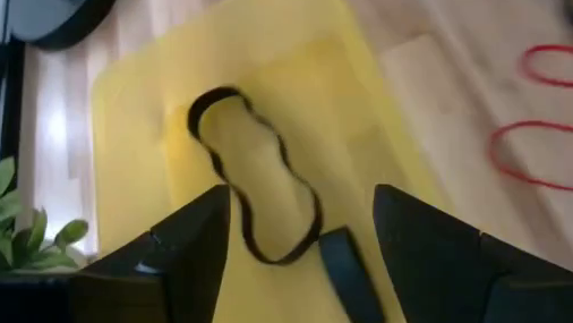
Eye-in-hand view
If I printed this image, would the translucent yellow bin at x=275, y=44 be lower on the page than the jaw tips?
no
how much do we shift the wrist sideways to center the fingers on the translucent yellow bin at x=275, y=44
left: 1.2 centimeters
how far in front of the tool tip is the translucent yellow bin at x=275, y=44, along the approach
18.8 centimeters
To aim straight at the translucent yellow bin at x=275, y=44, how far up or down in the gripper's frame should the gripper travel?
up: 2.9 centimeters
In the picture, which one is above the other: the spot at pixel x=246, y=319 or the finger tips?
the finger tips
